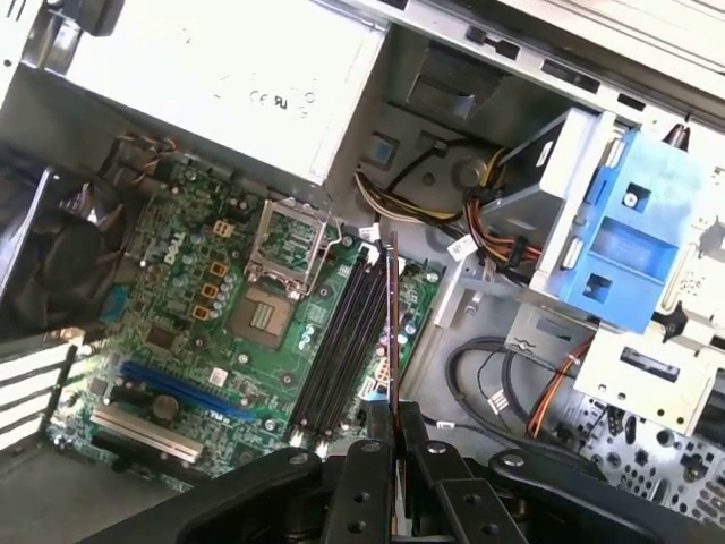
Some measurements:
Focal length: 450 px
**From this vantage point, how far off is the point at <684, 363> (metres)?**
0.208 m

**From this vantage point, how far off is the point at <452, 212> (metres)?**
0.359 m

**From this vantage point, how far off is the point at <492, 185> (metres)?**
0.316 m

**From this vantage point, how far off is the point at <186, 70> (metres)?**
0.204 m

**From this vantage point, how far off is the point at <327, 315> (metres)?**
0.353 m

